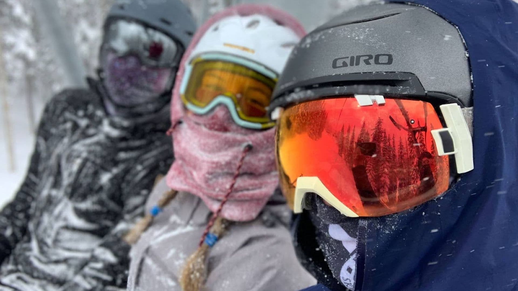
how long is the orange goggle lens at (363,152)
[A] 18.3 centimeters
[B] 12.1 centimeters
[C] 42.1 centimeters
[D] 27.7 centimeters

[A] 18.3 centimeters

